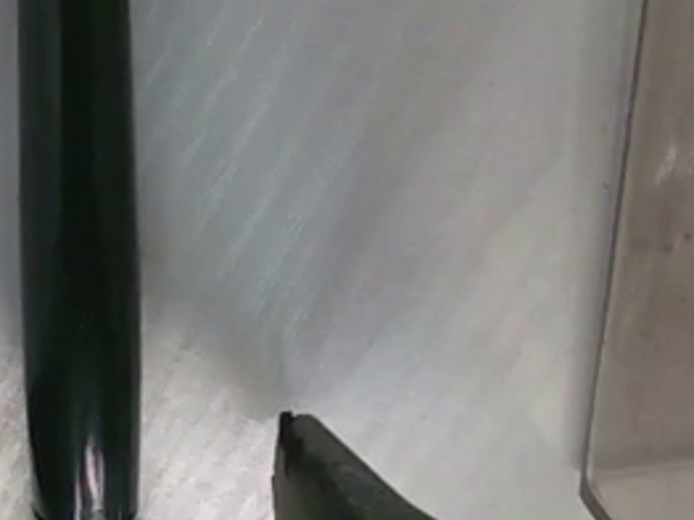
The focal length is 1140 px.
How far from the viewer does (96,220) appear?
129 millimetres

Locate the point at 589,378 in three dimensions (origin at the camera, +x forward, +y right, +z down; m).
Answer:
(0.168, 0.033, 0.017)

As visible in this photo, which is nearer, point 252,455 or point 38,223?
point 38,223

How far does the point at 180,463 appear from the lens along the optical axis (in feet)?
0.51

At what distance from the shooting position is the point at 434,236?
15.1 centimetres

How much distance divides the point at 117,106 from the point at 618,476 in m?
0.10

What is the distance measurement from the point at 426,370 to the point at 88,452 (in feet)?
0.16

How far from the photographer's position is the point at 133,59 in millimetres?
129

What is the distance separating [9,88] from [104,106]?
12 mm

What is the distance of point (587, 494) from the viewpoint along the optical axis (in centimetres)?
17.7

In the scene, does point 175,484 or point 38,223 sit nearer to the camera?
point 38,223

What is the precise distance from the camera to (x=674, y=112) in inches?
6.03

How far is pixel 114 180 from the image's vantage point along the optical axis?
0.13 m

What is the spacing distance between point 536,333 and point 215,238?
48 mm

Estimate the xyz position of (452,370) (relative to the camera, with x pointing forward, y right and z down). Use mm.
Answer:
(161, 14, 15)

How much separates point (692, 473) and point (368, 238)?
68mm

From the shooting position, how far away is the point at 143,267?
140 millimetres

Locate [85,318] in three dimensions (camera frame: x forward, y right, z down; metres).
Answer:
(0.133, -0.032, 0.007)

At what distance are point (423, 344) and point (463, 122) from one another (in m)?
0.03

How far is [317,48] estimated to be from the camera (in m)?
0.14
